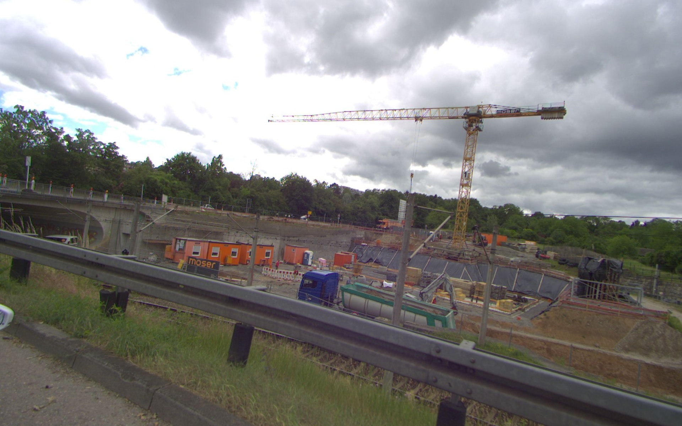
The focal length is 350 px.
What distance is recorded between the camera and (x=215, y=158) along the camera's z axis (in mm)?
78961

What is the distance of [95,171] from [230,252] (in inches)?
1383

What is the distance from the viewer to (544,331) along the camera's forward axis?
33.7 m

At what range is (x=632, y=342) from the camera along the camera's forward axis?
31662 millimetres

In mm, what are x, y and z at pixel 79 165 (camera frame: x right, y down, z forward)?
(-39000, -8199, 52030)

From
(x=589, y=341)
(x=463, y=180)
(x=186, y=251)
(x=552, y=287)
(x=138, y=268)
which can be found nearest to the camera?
(x=589, y=341)

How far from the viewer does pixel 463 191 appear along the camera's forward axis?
2677 inches

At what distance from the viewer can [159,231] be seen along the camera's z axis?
43534 millimetres

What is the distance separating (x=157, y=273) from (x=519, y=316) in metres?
38.0

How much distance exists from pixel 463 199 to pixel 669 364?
43.2 metres

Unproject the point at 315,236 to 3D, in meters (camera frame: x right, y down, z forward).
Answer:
(-5.28, 2.62, 69.33)

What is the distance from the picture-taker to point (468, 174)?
222 ft

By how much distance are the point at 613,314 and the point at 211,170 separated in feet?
238

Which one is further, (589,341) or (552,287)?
(552,287)

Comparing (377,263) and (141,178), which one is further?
(377,263)

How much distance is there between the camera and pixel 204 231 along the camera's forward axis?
48194mm

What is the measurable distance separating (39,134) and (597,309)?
73.9 meters

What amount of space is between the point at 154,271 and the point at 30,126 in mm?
29822

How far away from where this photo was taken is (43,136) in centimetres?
4751

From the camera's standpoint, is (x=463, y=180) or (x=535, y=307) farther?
(x=463, y=180)

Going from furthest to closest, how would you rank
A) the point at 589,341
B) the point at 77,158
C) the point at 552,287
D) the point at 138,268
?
the point at 552,287, the point at 77,158, the point at 138,268, the point at 589,341

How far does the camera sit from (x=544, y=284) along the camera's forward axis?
56.5 m

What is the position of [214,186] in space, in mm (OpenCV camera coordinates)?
(-26443, -7114, 72521)
